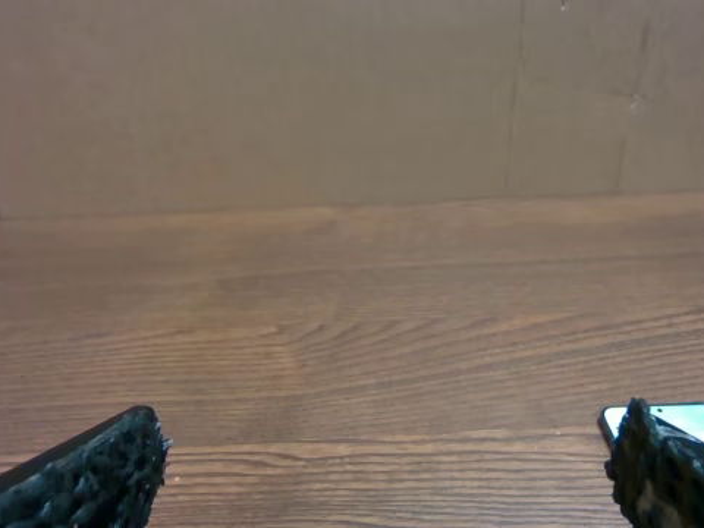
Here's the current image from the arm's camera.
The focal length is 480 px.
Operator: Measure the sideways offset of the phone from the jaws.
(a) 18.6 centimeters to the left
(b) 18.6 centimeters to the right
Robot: b
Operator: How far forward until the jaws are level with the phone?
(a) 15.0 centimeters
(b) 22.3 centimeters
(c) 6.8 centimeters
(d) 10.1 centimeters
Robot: a
